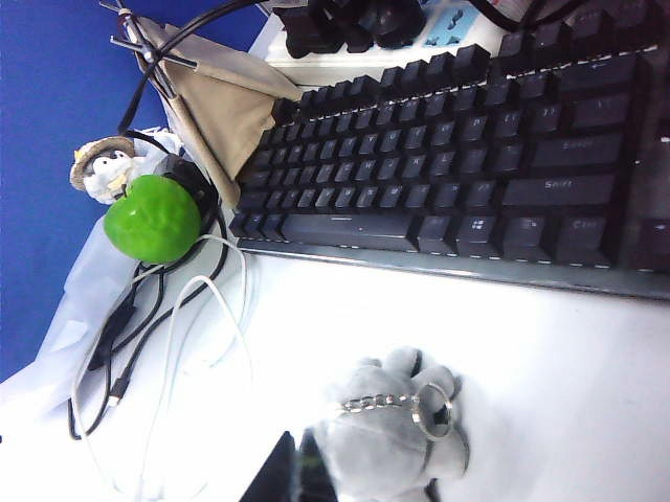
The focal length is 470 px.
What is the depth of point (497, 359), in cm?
23.2
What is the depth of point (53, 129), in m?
0.507
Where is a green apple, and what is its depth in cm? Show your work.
Position in the image: (152, 224)
Edge pixels: (126, 255), (183, 188)
Size in the image = √((183 - 126)² + (255 - 188)²) = 88 px
Physical size ≈ 7.7 cm
Distance from the camera = focal length · physical size / size in the image = 470 · 7.7 / 88 = 41.1 cm
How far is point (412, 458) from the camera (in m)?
0.200
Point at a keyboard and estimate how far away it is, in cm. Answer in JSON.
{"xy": [515, 166], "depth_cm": 22.4}
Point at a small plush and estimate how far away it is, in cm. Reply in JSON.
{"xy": [392, 439], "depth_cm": 19.7}
